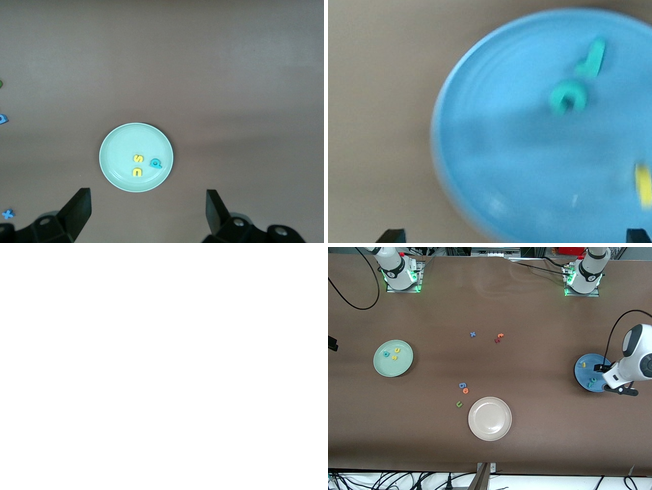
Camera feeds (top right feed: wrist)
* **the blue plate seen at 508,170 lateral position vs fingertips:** Left 1.5cm
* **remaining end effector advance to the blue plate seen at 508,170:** 12.6cm
